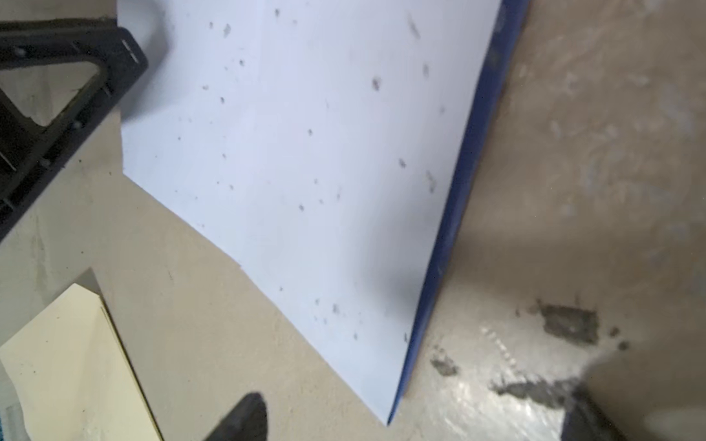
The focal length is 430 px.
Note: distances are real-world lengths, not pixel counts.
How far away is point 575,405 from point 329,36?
0.11 metres

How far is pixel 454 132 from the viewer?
104 millimetres

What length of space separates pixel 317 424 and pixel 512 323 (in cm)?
9.2

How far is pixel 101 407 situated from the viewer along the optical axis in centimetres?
34.0

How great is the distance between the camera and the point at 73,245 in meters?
0.33

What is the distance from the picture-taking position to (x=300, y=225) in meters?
0.15

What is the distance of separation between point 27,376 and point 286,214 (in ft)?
1.07

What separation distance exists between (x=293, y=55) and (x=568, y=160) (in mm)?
89

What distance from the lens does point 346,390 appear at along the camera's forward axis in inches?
6.04

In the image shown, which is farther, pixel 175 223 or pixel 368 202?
pixel 175 223

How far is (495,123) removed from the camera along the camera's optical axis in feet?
0.32

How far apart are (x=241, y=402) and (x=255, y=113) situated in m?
0.09

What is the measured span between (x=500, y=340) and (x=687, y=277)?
1.77 inches

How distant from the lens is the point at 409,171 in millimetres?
116

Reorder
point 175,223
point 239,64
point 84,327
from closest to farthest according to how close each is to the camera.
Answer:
1. point 239,64
2. point 175,223
3. point 84,327

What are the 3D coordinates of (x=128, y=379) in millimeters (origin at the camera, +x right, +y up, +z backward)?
(-130, -87, -293)

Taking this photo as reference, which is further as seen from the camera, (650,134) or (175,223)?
(175,223)

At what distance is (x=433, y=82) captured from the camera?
0.344ft

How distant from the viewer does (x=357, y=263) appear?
0.448ft

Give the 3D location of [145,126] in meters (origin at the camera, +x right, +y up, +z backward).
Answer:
(-0.094, 0.042, -0.215)

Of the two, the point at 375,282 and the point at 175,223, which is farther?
the point at 175,223

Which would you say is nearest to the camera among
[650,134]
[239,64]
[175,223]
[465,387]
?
[650,134]

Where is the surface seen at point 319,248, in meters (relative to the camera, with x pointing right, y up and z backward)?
(-0.010, -0.008, -0.148)
